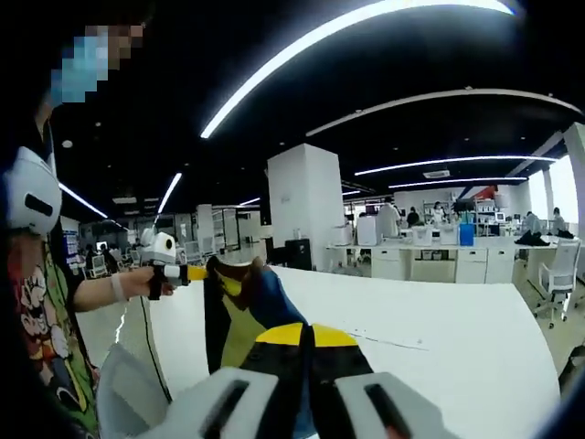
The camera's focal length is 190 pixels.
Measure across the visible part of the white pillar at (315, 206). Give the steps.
Actual size ~ 138.5 cm
Edge pixels: (271, 211), (343, 204)
Size in pixels = sqrt((343 - 271)**2 + (211 - 204)**2) = 72 px
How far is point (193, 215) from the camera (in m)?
5.463
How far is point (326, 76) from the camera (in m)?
1.713
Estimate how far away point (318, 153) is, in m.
3.347
